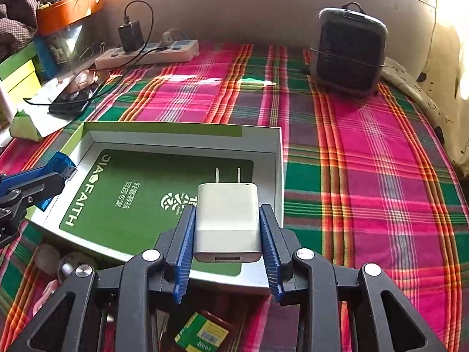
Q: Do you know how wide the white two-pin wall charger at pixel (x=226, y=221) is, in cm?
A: roughly 3.1 cm
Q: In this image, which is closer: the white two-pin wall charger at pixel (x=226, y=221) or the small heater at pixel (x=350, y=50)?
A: the white two-pin wall charger
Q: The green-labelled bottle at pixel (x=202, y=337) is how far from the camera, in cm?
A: roughly 10.0 cm
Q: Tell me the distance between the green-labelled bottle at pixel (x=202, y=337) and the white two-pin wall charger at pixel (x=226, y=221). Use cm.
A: roughly 7.6 cm
